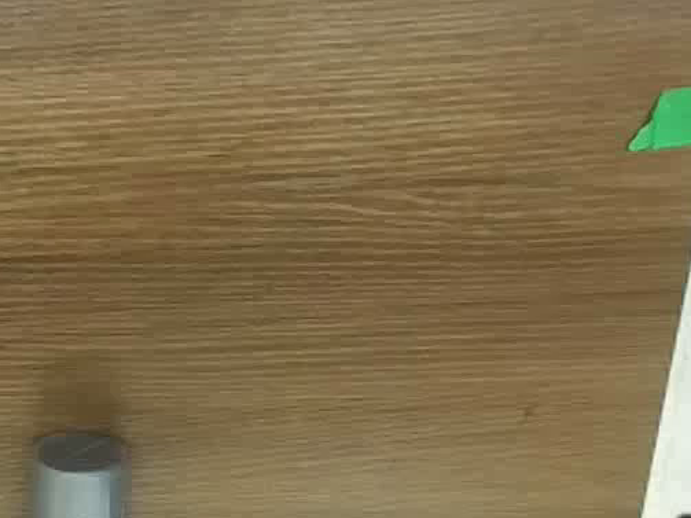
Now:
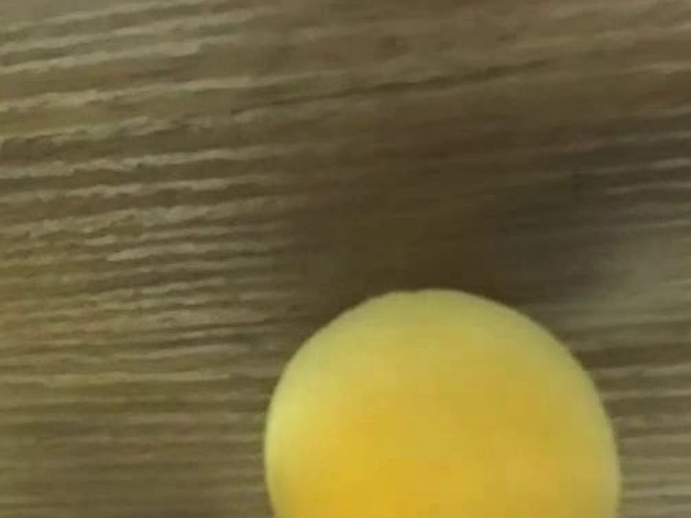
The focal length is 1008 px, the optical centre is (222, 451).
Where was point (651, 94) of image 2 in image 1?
[290, 259]
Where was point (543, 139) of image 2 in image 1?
[255, 270]
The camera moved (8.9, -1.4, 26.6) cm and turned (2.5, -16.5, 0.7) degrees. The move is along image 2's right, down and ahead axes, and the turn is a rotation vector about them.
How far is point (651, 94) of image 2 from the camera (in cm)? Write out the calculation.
Same point in image 1: (290, 259)
Lens distortion: small
Without the rotation = (290, 259) rotated by (-2.5, 16.5, -0.7) degrees = (592, 291)
Shift in y = 291 - 94 = 197 px
Pixels from centre = 291 - 451 = -160 px
Depth = (focal length * move down - pixels from centre * move ahead) / shift = (1008 * (-1.4) - (-160) * 26.6) / 197 = (-1411.2 - (-4256)) / 197 = 2844.8 / 197 = 14.4 cm
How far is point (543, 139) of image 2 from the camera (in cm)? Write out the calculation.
Same point in image 1: (255, 270)
Lens distortion: small
Without the rotation = (255, 270) rotated by (-2.5, 16.5, -0.7) degrees = (553, 305)
Shift in y = 305 - 139 = 166 px
Pixels from centre = 305 - 451 = -146 px
Depth = (focal length * move down - pixels from centre * move ahead) / shift = (1008 * (-1.4) - (-146) * 26.6) / 166 = (-1411.2 - (-3883.6)) / 166 = 2472.4 / 166 = 14.9 cm
